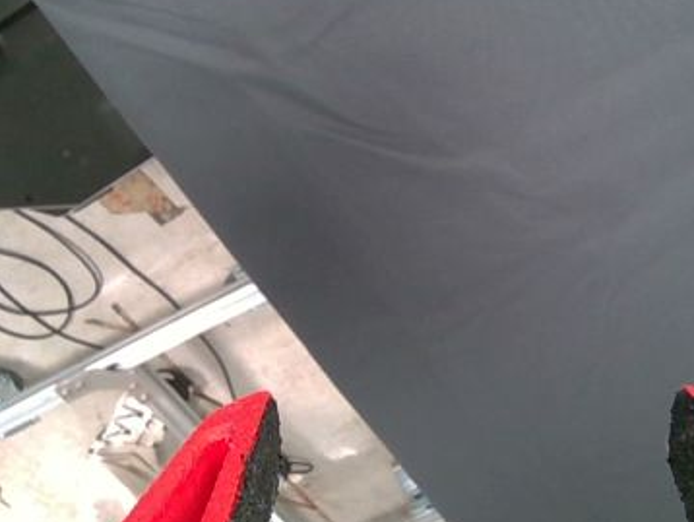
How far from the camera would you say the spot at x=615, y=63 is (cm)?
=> 30.7cm
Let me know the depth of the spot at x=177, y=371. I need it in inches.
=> 61.3in
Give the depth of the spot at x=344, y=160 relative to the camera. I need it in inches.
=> 12.9in
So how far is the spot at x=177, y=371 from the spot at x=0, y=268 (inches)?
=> 15.1in
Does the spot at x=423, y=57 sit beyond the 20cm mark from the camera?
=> yep
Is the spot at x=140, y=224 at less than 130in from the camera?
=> yep
